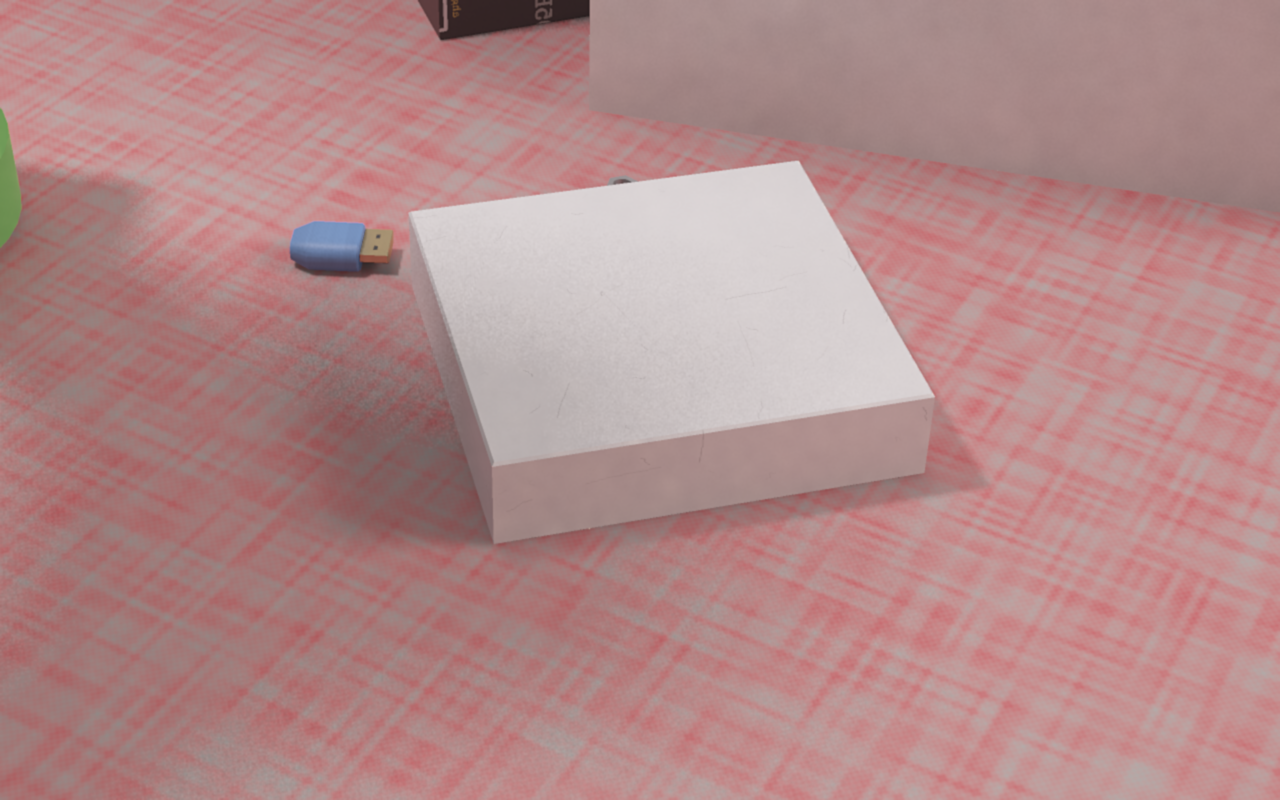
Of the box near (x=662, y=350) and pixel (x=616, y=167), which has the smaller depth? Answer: box near (x=662, y=350)
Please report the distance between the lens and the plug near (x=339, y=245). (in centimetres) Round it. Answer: 70
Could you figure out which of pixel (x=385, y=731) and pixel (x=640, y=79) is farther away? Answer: pixel (x=640, y=79)
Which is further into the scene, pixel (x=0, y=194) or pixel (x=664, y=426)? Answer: pixel (x=0, y=194)
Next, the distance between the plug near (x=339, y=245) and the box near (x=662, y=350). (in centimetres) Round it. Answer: 13
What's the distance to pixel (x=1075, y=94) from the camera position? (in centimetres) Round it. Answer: 73
